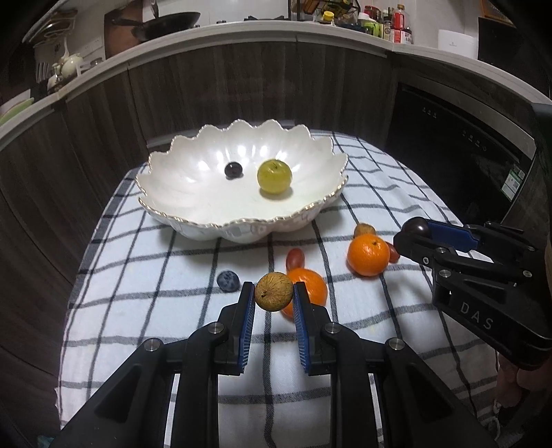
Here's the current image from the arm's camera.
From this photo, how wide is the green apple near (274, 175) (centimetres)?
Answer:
4.7 centimetres
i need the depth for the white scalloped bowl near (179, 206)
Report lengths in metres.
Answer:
0.274 metres
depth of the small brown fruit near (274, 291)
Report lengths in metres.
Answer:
0.111 metres
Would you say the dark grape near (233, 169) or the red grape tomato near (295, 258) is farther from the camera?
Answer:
The dark grape
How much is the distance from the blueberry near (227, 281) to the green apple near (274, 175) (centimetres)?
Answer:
14.8 centimetres
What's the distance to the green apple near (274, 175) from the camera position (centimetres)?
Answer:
26.9 centimetres
